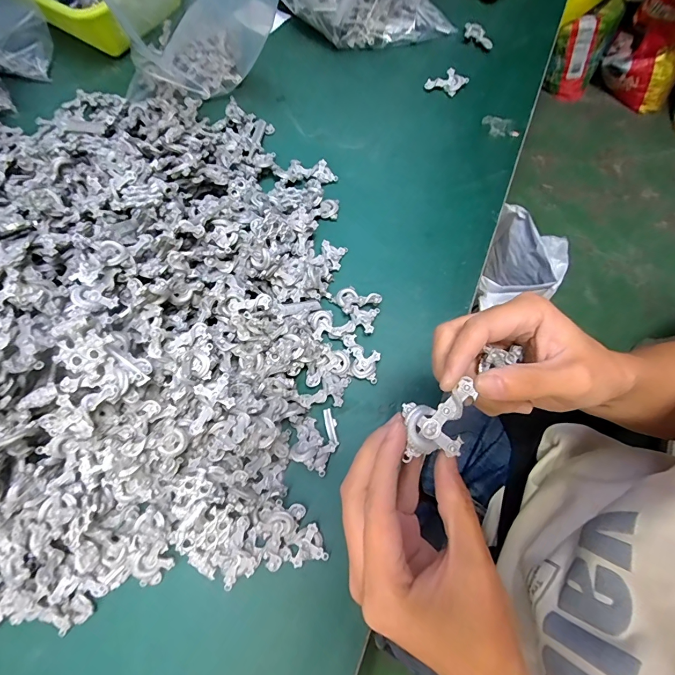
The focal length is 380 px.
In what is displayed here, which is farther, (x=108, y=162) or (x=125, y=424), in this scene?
(x=108, y=162)

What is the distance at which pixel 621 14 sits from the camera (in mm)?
1387

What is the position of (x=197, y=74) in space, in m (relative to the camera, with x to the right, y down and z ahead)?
(-0.184, -0.345, 0.499)

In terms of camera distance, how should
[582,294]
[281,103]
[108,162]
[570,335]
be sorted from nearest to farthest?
[570,335]
[108,162]
[281,103]
[582,294]

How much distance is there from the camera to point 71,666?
0.301 meters

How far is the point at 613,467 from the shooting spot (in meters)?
0.370

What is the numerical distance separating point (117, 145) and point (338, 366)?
1.024 feet

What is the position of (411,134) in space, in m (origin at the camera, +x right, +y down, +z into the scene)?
(0.094, -0.257, 0.478)

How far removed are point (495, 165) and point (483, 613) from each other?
446 mm

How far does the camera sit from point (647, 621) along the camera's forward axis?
0.656ft

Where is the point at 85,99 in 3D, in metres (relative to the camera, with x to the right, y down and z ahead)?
(-0.330, -0.312, 0.500)

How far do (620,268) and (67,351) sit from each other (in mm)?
1515

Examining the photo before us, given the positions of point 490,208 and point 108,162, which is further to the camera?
point 490,208

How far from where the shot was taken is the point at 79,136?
0.393m

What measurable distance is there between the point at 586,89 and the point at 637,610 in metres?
1.943

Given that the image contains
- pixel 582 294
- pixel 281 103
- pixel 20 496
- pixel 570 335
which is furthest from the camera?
pixel 582 294

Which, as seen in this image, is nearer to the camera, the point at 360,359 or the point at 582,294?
the point at 360,359

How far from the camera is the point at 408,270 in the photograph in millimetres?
407

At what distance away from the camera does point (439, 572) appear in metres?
0.171

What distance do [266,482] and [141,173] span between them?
0.303 metres

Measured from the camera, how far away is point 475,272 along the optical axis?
1.300ft

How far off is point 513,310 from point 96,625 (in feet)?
1.273

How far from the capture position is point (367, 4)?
50.7 centimetres
